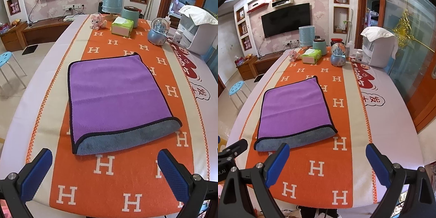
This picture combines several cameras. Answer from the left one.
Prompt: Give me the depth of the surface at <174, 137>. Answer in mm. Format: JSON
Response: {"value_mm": 313}

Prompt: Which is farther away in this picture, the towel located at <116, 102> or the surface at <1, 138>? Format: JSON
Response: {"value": "surface at <1, 138>"}

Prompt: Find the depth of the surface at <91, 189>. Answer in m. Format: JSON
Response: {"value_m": 0.235}

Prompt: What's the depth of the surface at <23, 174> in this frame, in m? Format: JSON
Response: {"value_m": 0.063}

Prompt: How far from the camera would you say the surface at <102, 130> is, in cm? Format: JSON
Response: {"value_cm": 30.8}

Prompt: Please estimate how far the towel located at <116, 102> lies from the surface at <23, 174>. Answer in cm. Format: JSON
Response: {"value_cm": 30.8}

